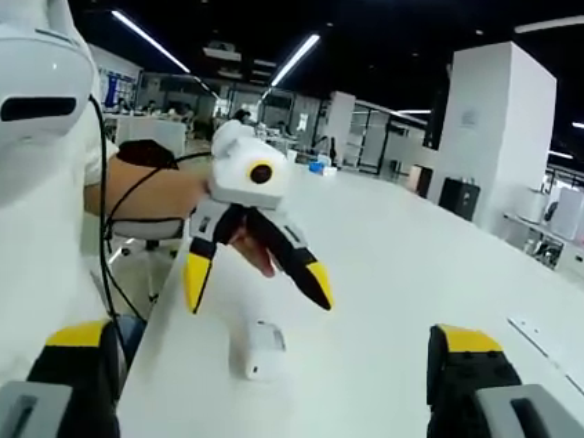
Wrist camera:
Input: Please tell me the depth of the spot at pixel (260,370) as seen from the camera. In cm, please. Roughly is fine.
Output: 24 cm
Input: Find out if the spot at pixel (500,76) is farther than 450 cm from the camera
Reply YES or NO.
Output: NO
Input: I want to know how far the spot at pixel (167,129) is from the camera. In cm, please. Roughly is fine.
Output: 166 cm
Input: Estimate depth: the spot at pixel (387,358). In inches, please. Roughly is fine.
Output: 12 in
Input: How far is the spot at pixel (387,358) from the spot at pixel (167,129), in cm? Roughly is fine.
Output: 178 cm
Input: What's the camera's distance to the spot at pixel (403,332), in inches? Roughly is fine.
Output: 14 in
